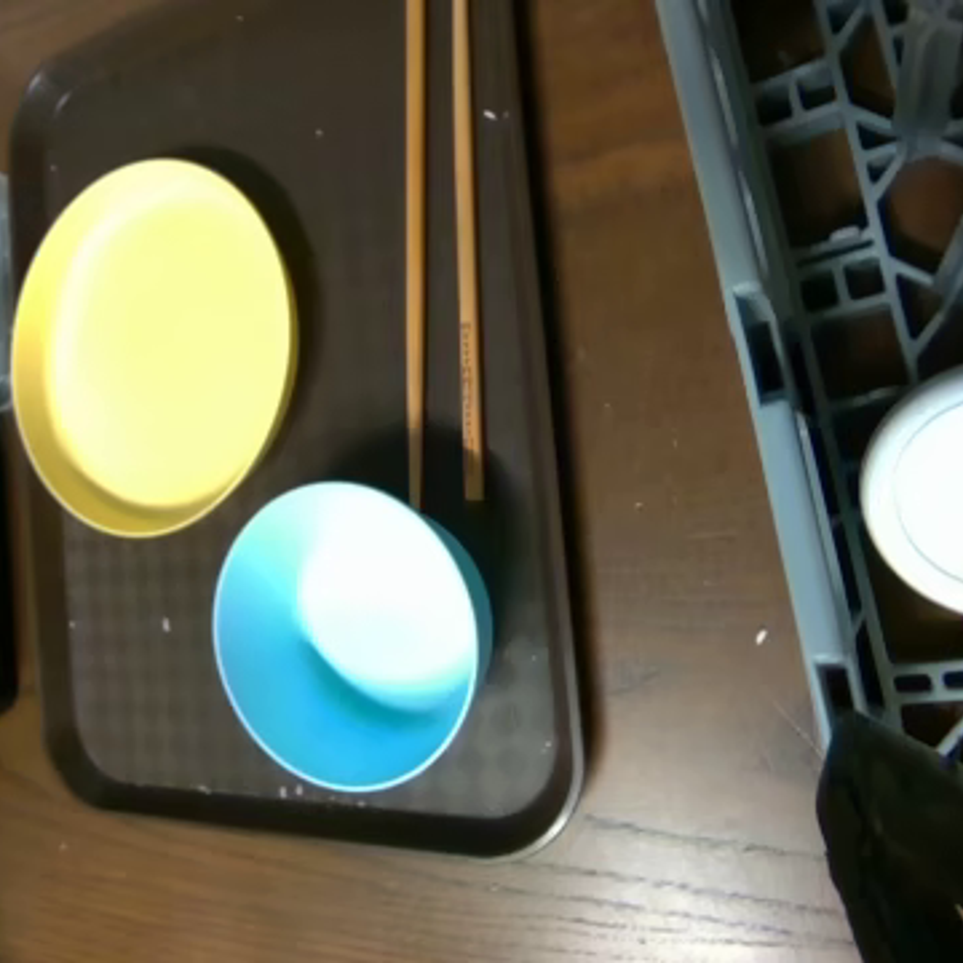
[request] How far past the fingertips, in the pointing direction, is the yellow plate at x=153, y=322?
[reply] 36.4 cm.
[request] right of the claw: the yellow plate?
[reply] No.
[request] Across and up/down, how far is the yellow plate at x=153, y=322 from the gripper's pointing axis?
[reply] Left 11.5 cm and down 4.1 cm.
